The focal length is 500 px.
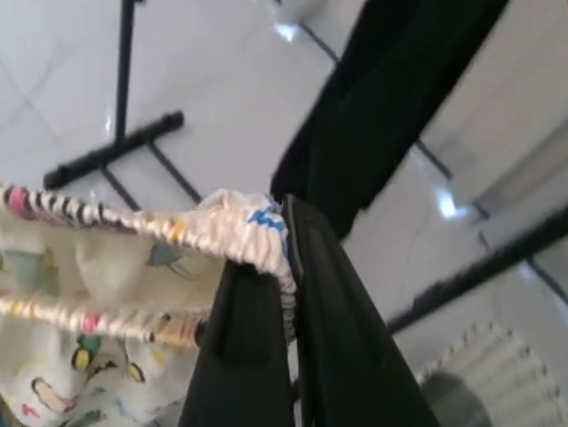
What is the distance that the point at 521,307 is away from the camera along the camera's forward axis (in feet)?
4.572

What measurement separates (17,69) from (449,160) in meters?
1.246

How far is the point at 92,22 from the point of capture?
1.410 m

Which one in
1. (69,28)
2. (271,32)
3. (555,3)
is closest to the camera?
(555,3)

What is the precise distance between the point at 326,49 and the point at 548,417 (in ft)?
4.089

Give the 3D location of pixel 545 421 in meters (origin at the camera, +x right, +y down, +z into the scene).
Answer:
(0.392, 0.314, 0.768)

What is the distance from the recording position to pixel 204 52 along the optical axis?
149.6cm

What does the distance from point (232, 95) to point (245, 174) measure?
0.276 meters

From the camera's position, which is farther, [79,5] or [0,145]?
[79,5]

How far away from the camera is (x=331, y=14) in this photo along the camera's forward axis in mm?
1576

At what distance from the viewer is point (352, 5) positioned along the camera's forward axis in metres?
1.510

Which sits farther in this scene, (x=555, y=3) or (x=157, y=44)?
(x=157, y=44)

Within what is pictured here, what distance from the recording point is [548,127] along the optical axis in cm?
119.9

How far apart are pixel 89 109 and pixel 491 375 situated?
109.8 centimetres

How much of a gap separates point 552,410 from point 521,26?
34.79 inches

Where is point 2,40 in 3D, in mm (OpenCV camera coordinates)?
(-765, -470, 1276)

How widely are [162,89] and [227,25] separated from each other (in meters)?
0.361

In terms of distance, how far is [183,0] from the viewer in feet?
5.161

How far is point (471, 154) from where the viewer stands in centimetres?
146.9

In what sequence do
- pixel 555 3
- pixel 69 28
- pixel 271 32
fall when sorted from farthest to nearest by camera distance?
pixel 271 32
pixel 69 28
pixel 555 3

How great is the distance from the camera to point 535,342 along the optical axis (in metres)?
1.355

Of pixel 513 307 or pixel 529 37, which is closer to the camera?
pixel 529 37

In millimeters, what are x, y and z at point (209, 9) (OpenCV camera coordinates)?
(-244, -653, 1585)
